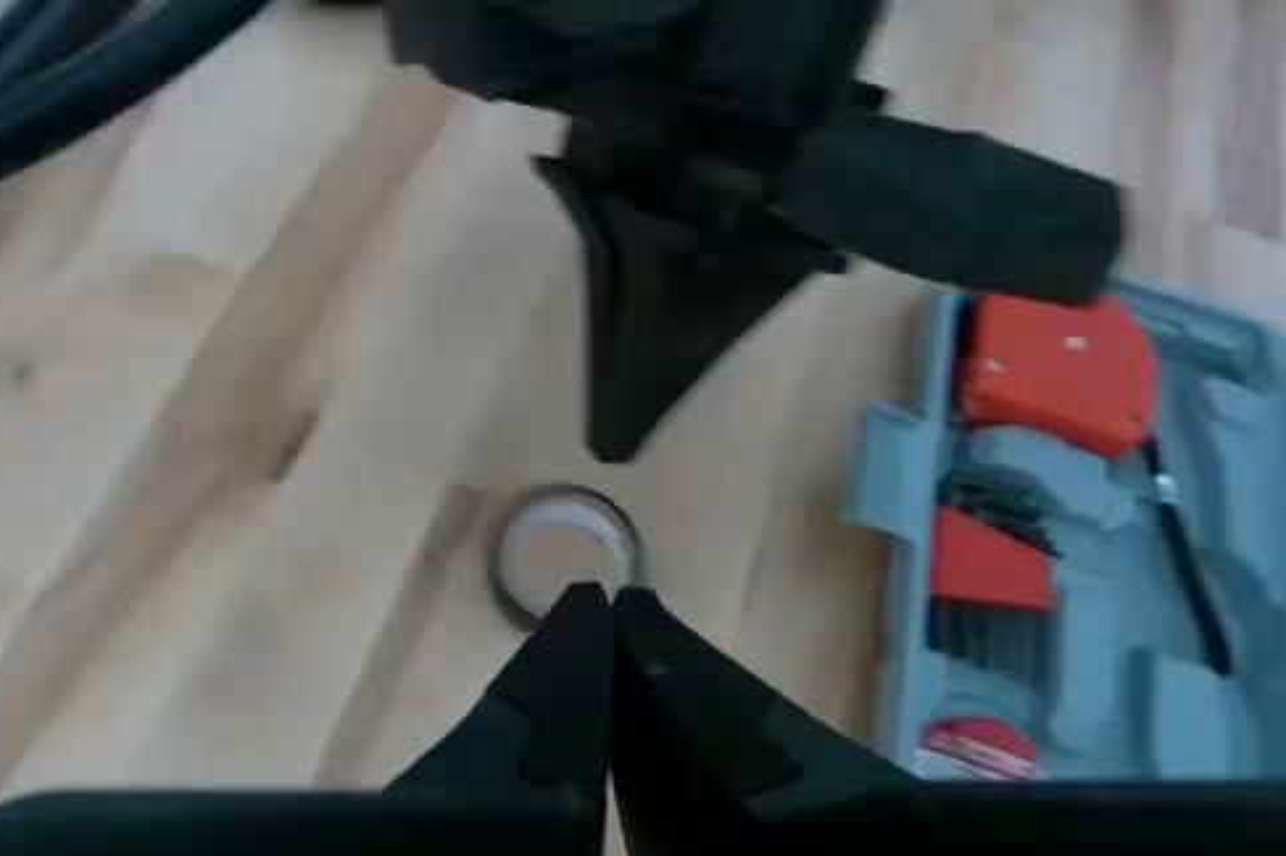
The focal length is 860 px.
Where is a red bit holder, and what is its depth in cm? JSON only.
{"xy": [1060, 367], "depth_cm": 26.4}
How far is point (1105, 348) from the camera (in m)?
0.269
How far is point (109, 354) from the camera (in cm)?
25.8
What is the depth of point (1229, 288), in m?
0.324
